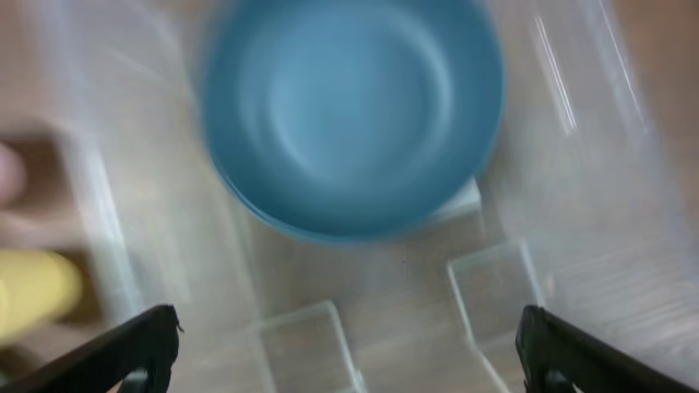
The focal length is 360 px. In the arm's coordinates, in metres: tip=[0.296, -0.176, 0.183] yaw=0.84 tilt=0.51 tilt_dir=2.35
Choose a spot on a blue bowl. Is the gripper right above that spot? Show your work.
Blue bowl: pixel (353, 97)
Where the gripper would land: (341, 251)
Gap right in the picture ≈ 0.008 m
Gap up in the picture ≈ 0.126 m
Picture right, in the arm's axes = (cos(yaw), sin(yaw)) = (cos(0.84), sin(0.84)) = (0.667, 0.745)
Picture up, in the arm's axes = (-sin(yaw), cos(yaw)) = (-0.745, 0.667)
Move = gap right * picture right + gap up * picture up = 0.008 * (0.667, 0.745) + 0.126 * (-0.745, 0.667) = (-0.089, 0.090) m
Target = tip + move = (0.296, -0.176) + (-0.089, 0.090) = (0.207, -0.086) m
Distance to move = sqrt((-0.089)^2 + 0.090^2) = 0.127 m
Lined up (within 0.02 m)? 0.127 >= 0.02, so no
